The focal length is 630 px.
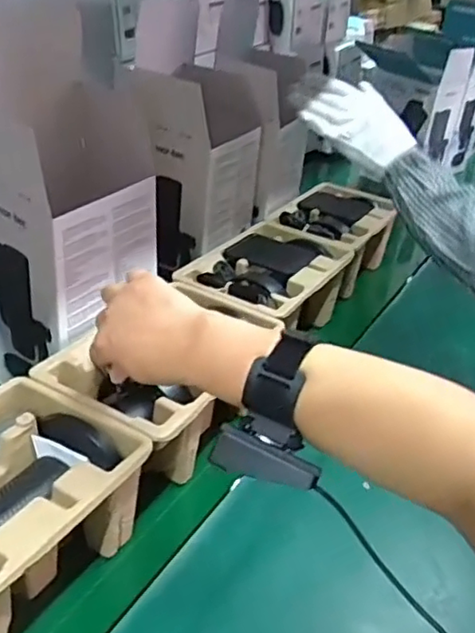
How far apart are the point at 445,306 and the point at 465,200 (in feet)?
0.611

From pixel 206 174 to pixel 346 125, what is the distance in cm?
17.4

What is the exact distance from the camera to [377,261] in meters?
1.043

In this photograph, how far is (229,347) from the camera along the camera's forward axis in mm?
400

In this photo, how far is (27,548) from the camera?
393 millimetres

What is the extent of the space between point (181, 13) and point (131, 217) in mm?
342

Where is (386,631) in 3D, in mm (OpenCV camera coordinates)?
(114, 242, 465)

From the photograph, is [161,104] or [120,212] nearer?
[120,212]

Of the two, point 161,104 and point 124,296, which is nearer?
point 124,296

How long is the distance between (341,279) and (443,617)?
46.9 centimetres

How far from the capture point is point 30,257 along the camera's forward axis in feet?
1.894

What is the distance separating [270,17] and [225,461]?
4.116ft

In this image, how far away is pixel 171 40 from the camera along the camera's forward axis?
82.2 cm

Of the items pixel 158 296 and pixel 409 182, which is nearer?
pixel 158 296

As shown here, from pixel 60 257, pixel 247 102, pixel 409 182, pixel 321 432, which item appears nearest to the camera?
pixel 321 432

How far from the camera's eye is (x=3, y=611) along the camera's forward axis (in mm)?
399

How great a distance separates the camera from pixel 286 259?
0.792 metres

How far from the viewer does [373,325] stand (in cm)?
94.0

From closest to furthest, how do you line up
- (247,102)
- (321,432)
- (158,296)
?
1. (321,432)
2. (158,296)
3. (247,102)

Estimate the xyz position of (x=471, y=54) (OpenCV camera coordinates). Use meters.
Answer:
(0.535, -0.596, 1.453)

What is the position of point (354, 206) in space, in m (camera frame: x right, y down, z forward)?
(0.191, -0.180, 1.032)

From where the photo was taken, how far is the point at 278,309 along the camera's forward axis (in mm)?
683

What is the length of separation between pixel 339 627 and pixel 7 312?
428 millimetres
